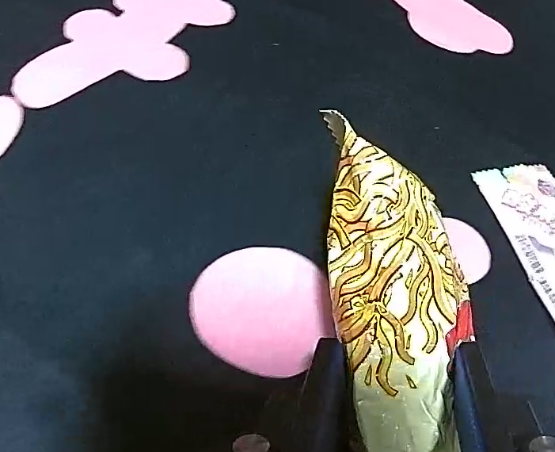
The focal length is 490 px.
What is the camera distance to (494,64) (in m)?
0.225

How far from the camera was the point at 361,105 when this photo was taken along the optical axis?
0.193 metres

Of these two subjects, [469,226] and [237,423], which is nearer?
[237,423]

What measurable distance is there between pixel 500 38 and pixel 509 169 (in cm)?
10.3

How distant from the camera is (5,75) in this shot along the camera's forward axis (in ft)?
0.582

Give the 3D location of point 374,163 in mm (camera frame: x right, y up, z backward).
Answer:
(27, 18, -137)

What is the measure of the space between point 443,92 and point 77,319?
17.5 cm

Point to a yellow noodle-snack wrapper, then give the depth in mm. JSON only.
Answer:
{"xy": [395, 277], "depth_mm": 117}

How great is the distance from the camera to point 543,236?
167mm

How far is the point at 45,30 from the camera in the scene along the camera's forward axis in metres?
0.194

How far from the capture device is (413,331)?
4.32 inches

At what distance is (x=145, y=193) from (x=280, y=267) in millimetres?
51

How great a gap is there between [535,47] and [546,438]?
0.246 meters

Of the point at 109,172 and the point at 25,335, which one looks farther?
the point at 109,172

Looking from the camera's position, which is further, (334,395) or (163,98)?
(163,98)

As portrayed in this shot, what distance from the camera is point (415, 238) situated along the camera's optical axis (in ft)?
0.404

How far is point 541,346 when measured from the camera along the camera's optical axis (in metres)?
0.147

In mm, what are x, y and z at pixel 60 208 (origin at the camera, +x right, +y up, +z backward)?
(-73, 5, -151)
